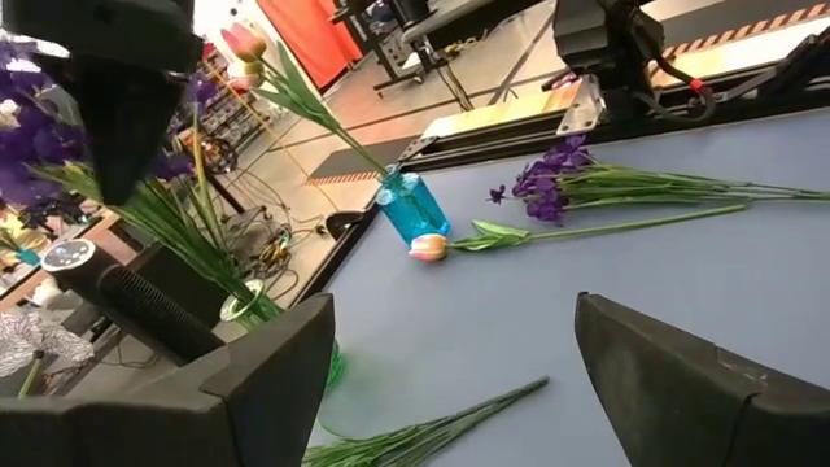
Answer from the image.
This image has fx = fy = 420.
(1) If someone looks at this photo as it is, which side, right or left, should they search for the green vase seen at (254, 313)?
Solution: left
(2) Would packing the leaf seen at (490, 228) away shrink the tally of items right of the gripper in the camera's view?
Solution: yes
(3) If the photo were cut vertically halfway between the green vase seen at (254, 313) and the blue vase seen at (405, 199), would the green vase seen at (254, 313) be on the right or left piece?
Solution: left
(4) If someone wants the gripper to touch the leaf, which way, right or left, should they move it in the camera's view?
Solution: right
